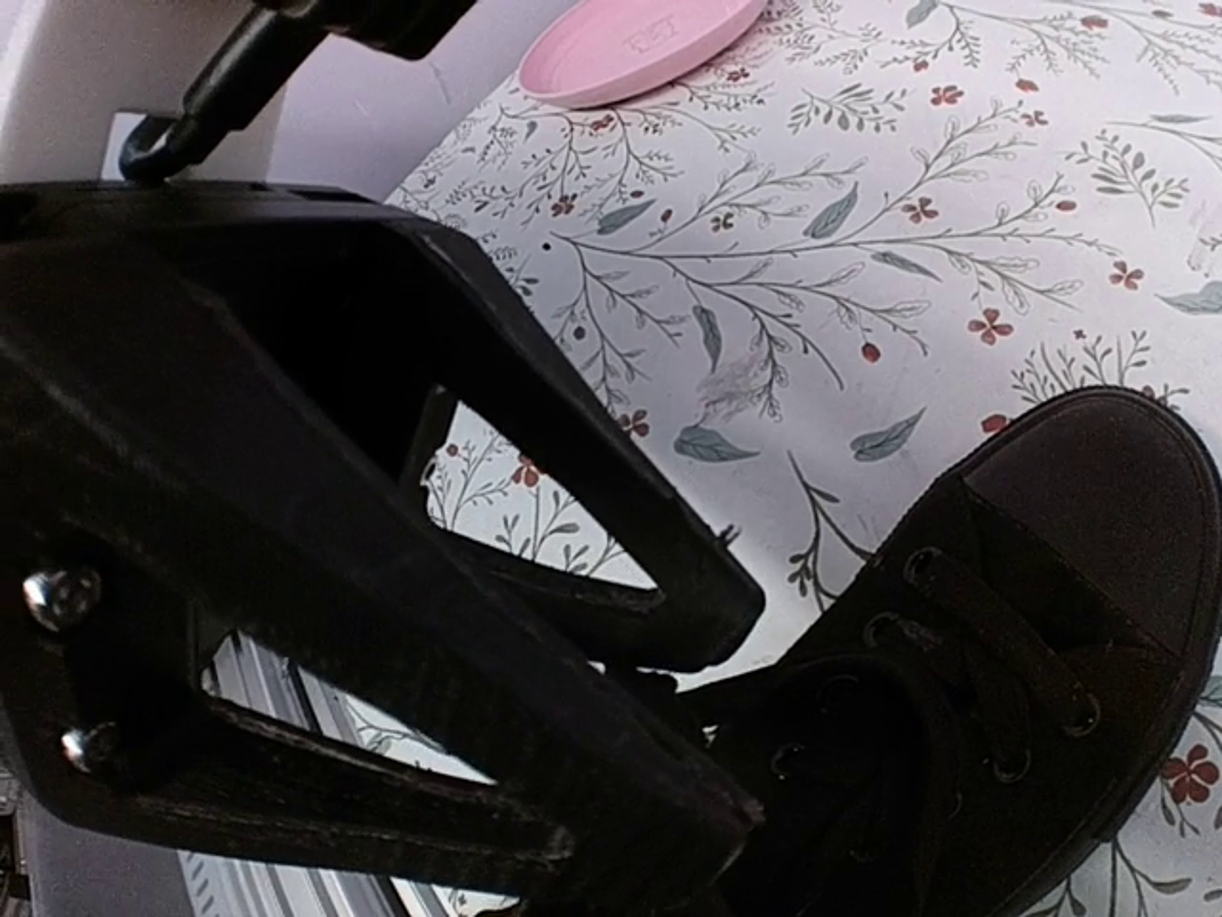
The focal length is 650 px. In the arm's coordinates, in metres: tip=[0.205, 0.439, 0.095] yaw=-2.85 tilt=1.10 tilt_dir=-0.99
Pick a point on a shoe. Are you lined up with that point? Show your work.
Shoe: pixel (965, 726)
Going straight down, the gripper lands at: (622, 788)
Error right in the image ≈ 0.052 m
Error up in the image ≈ 0.005 m
Image right, in the arm's axes = (cos(yaw), sin(yaw)) = (cos(-2.85), sin(-2.85)) = (-0.958, -0.287)
Image up, in the arm's axes = (-sin(yaw), cos(yaw)) = (0.287, -0.958)
Move = error right · image right + error up · image up = 0.052 · (-0.958, -0.287) + 0.005 · (0.287, -0.958) = (-0.048, -0.020) m
Goal = tip + move = (0.205, 0.439) + (-0.048, -0.020) = (0.157, 0.419) m
Length of the move = √((-0.048)² + (-0.020)²) = 0.052 m
Lined up (within 0.02 m)? 0.052 ≥ 0.02, so no
